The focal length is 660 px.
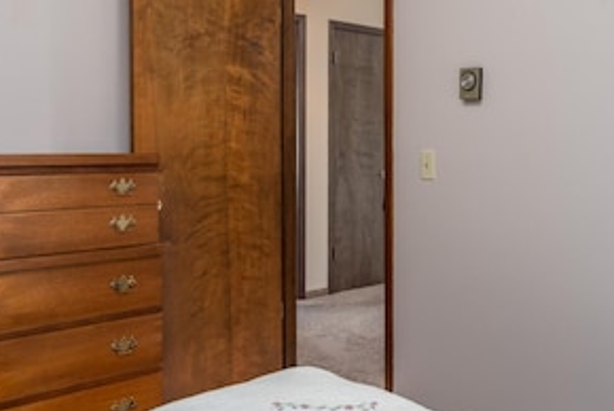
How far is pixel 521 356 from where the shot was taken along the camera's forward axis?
90.5 inches

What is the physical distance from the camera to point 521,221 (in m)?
2.26

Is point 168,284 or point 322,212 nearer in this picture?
point 168,284

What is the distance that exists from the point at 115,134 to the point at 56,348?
0.99m

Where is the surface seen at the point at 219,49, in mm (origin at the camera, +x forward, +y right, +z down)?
(3107, -407, -739)

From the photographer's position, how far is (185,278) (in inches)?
122

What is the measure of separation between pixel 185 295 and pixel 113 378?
0.60 m

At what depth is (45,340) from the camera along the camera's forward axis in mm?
2413

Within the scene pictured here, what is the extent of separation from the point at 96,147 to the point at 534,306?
193cm

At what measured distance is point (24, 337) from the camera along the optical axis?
7.78 feet

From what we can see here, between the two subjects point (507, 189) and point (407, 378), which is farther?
point (407, 378)

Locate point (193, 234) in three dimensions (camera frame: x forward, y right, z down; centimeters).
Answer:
(312, -51, 12)

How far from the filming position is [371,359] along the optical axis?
12.1ft

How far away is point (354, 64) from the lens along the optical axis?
203 inches

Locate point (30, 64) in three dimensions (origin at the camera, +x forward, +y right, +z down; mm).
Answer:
(2763, -1119, -584)

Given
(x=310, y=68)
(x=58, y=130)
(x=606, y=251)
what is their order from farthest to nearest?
(x=310, y=68) > (x=58, y=130) > (x=606, y=251)

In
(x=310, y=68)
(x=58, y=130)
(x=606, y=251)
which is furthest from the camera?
(x=310, y=68)

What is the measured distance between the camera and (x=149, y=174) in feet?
8.62

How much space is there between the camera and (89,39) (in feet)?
9.51

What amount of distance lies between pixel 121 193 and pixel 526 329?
5.08 ft

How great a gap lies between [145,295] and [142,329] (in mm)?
127

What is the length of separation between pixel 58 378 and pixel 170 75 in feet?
4.31

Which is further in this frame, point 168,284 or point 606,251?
point 168,284
